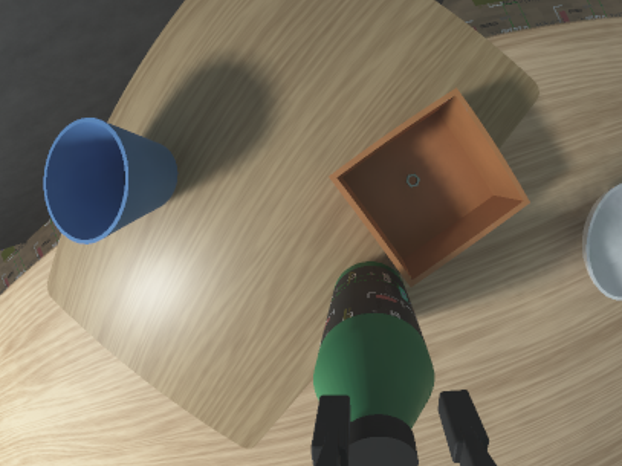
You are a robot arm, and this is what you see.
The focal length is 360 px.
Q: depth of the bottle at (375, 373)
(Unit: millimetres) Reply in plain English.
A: The estimated depth of the bottle at (375, 373) from the camera is 140 mm.
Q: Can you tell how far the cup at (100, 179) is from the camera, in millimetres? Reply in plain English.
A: The cup at (100, 179) lies at roughly 278 mm from the camera.
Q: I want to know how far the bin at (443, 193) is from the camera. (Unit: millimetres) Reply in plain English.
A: The photo places the bin at (443, 193) at a depth of 271 mm.
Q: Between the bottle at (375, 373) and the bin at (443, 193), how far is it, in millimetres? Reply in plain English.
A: Measured in 3D, the distance from the bin at (443, 193) to the bottle at (375, 373) is 178 mm.
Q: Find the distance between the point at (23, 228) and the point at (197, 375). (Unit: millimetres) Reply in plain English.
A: The point at (23, 228) and the point at (197, 375) are 1358 mm apart.
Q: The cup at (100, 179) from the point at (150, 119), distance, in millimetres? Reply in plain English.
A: The actual distance between the cup at (100, 179) and the point at (150, 119) is close to 69 mm.
